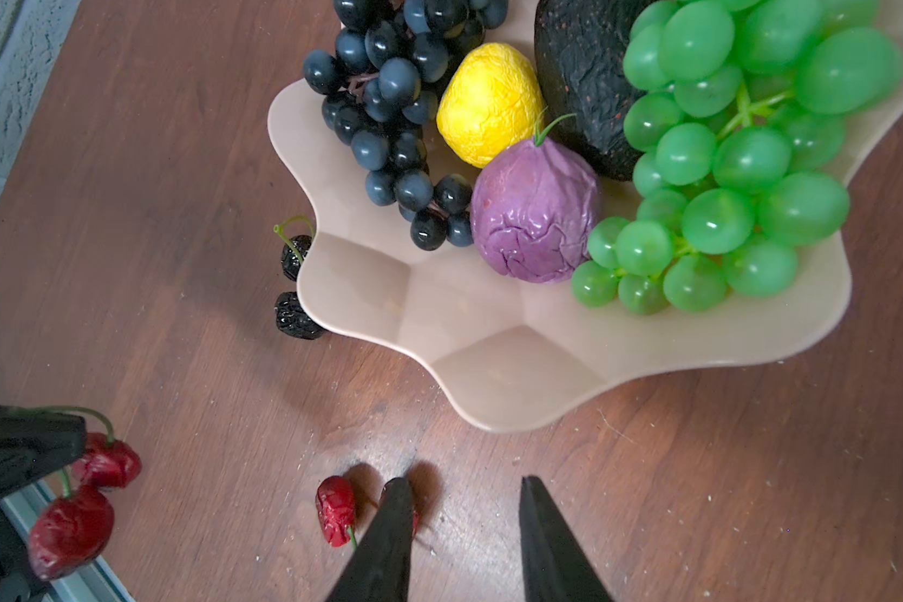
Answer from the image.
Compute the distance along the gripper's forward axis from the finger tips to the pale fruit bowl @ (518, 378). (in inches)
1.9 in
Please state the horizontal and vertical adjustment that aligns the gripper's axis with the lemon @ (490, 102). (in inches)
0.5 in to the right and 3.3 in up
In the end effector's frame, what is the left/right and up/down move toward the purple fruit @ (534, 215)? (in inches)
1.1 in to the right and 1.9 in up
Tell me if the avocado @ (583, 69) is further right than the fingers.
yes
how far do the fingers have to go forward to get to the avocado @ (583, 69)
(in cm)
10.7 cm
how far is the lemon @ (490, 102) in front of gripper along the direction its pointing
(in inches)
4.7 in
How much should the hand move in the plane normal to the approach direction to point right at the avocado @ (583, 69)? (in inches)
1.9 in to the right and 3.8 in up
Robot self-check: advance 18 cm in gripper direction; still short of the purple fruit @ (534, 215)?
no
